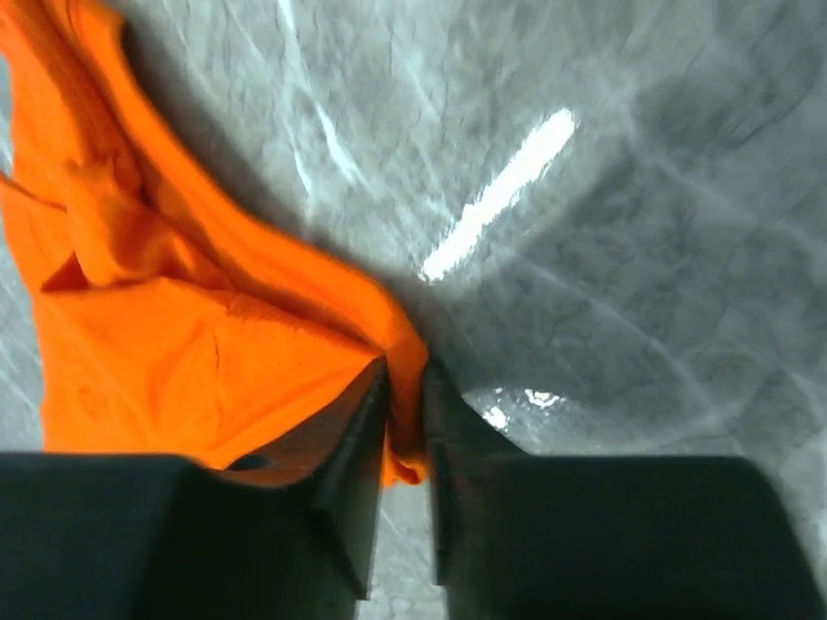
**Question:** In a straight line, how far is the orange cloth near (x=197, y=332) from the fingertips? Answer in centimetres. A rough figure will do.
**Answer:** 8 cm

